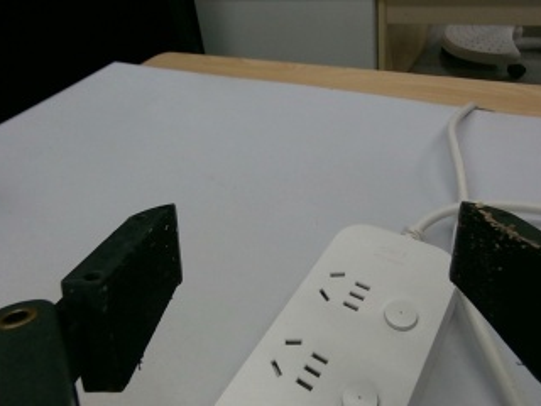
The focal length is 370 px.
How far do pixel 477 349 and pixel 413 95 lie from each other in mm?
306

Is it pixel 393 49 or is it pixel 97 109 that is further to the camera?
pixel 393 49

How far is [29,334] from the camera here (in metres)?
0.058

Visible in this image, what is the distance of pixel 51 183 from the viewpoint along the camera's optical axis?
1.237 feet

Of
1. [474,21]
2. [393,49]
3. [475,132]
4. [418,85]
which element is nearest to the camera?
[475,132]

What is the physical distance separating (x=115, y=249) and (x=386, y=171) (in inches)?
9.75

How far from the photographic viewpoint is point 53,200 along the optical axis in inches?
13.82

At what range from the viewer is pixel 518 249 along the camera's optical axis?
0.074 m

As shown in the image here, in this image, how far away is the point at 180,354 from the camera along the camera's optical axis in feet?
0.678

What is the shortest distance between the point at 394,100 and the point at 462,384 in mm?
279

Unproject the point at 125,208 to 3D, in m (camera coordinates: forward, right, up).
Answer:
(0.319, -0.123, -0.005)

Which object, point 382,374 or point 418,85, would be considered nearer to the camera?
point 382,374

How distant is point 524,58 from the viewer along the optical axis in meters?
1.585

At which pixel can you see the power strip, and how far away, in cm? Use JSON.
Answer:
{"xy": [350, 330], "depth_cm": 16.5}

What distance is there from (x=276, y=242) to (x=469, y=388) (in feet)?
0.452

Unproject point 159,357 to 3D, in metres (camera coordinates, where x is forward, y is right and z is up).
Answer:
(0.207, -0.062, -0.087)

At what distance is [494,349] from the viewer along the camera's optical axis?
0.533ft

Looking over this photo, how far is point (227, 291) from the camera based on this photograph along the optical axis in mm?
232
